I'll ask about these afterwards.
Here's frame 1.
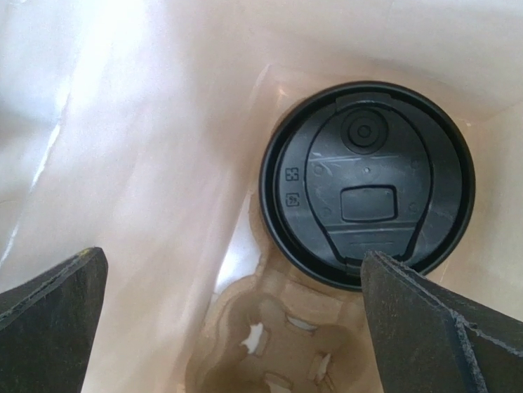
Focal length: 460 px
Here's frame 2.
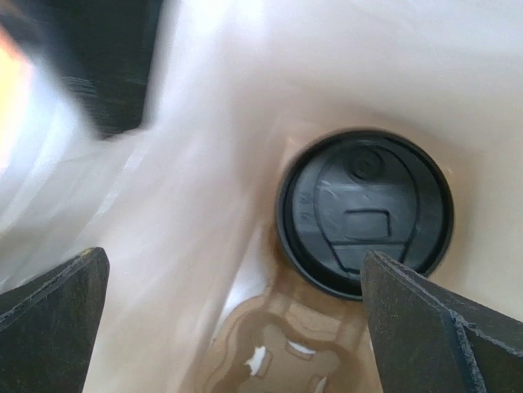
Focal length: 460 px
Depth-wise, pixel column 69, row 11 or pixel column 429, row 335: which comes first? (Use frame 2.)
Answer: Pixel column 69, row 11.
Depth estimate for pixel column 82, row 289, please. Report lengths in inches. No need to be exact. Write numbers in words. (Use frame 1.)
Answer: Five inches.
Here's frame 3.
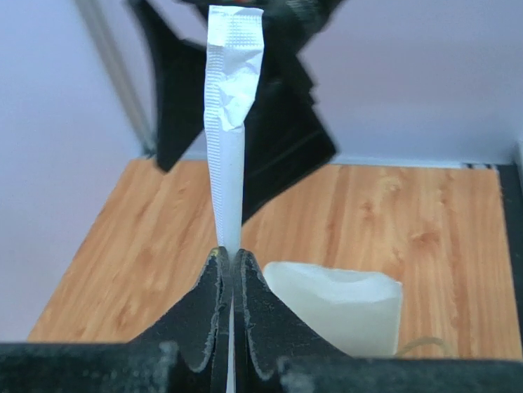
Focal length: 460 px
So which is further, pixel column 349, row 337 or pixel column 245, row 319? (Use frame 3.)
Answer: Pixel column 349, row 337.
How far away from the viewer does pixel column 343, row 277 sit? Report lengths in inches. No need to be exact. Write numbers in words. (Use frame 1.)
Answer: Eight inches.
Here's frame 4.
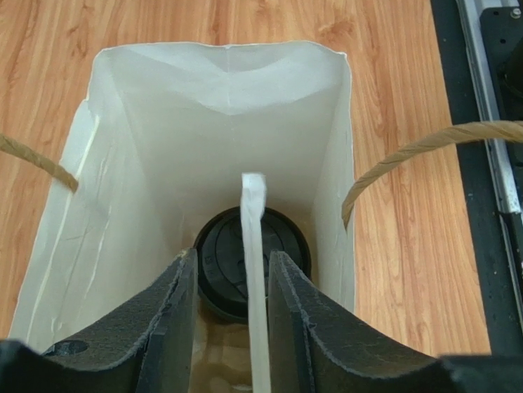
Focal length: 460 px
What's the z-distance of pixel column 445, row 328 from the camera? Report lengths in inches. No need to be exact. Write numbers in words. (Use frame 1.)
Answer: Four inches.
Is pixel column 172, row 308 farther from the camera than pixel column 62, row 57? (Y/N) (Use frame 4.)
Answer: N.
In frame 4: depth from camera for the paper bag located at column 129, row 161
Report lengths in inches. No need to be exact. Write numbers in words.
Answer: Ten inches.
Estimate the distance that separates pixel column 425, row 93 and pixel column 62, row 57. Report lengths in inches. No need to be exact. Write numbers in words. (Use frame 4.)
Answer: Seventeen inches.
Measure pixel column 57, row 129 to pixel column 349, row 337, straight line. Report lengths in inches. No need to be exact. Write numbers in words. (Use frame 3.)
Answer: Twenty-three inches.
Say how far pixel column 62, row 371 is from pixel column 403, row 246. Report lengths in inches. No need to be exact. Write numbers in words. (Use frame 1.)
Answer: Six inches.
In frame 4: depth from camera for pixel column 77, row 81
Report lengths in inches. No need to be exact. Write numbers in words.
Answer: Twenty-one inches.
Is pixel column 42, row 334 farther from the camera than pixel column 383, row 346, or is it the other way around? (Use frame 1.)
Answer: Pixel column 383, row 346.
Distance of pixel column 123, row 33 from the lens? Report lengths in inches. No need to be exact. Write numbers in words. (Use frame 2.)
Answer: Three inches.
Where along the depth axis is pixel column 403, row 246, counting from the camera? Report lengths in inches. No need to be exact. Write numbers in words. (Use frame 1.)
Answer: Eight inches.
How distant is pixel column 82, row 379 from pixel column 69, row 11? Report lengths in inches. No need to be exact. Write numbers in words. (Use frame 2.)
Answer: Four inches.
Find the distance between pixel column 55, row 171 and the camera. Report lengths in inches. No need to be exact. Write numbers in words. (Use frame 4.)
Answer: Seven inches.
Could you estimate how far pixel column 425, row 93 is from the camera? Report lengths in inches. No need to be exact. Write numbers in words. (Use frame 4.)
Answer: Twenty inches.
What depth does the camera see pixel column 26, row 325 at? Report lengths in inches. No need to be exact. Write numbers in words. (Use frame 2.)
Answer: Four inches.
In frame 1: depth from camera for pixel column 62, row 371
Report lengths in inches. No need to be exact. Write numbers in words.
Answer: Four inches.
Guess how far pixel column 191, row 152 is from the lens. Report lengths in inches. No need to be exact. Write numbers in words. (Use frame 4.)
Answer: Eleven inches.
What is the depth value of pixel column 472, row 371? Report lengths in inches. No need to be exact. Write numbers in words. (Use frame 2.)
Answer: Three inches.
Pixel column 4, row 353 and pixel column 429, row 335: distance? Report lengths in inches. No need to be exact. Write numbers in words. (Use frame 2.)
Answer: Three inches.
